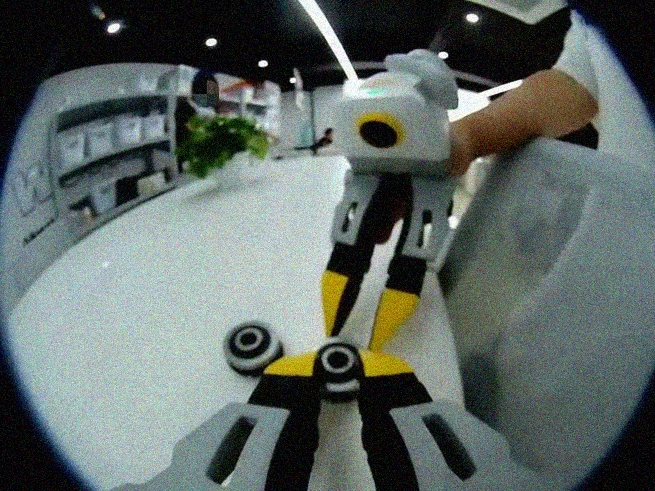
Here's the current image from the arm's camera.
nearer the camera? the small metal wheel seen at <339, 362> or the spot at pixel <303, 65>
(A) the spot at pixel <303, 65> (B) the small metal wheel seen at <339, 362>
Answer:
B
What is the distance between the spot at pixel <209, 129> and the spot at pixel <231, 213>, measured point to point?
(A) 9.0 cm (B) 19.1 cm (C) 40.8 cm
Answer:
C
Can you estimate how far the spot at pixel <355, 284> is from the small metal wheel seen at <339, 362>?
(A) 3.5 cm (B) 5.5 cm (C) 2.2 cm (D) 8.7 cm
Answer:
B
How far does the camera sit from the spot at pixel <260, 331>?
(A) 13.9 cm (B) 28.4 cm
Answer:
A
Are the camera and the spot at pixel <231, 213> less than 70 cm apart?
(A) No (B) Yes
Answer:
B
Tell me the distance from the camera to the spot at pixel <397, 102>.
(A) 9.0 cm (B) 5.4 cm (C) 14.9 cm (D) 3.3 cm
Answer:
A
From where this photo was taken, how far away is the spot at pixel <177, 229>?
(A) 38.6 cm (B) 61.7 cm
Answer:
A
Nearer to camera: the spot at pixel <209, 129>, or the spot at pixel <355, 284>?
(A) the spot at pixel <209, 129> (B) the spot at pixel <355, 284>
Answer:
B
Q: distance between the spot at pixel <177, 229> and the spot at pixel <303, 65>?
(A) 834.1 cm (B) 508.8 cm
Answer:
B
